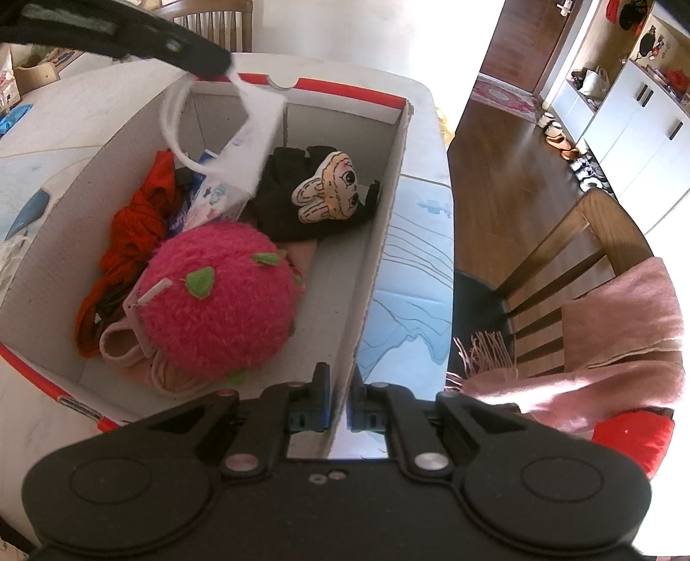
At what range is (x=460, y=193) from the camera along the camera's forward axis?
137.1 centimetres

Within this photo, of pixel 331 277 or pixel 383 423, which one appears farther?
pixel 331 277

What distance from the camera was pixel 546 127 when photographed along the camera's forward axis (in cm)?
183.3

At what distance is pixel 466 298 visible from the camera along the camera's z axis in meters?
0.63

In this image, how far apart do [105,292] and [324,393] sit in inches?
7.73

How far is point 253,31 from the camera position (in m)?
0.88

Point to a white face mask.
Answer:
[242, 143]

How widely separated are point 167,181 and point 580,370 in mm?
528

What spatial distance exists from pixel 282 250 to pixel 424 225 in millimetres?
153

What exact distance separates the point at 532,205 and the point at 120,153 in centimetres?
174.7

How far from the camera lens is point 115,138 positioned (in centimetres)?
17.6

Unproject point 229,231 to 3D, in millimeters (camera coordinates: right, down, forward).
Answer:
(-63, -36, 171)

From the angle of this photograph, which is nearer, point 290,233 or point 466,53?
point 290,233

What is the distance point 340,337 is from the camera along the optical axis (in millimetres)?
235

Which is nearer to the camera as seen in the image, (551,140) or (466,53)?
(466,53)

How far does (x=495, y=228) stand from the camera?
1.30 meters

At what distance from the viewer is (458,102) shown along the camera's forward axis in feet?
3.50

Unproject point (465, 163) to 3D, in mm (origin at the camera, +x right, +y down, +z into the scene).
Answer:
(649, -694, 1483)
